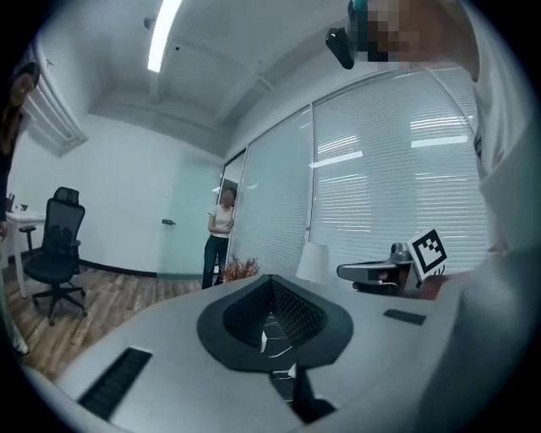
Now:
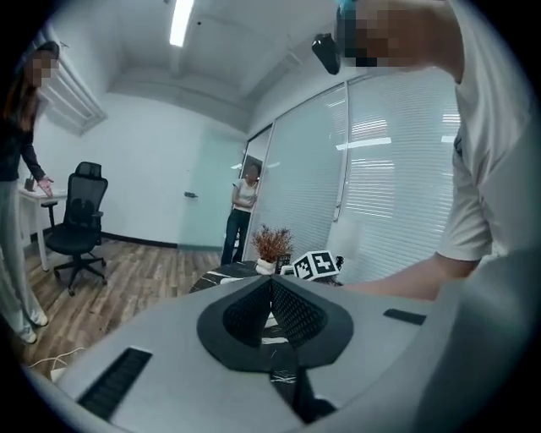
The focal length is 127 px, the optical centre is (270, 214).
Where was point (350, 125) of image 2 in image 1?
[315, 146]
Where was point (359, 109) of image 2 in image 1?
[325, 129]
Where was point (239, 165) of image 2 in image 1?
[218, 188]
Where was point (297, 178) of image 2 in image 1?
[269, 202]
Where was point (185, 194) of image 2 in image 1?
[163, 221]
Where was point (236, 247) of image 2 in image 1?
[216, 273]
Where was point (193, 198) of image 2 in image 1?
[171, 225]
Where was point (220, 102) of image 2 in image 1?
[197, 128]
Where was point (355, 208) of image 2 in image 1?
[325, 229]
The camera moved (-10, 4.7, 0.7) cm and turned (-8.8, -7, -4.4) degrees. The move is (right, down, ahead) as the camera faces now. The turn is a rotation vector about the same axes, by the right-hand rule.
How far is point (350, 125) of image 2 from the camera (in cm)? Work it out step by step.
Same point in image 1: (315, 146)
Lens distortion: too large to triangulate
Depth ≈ 75.8 cm
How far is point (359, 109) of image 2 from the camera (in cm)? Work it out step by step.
Same point in image 1: (325, 129)
Lens distortion: too large to triangulate
Depth ≈ 69.4 cm
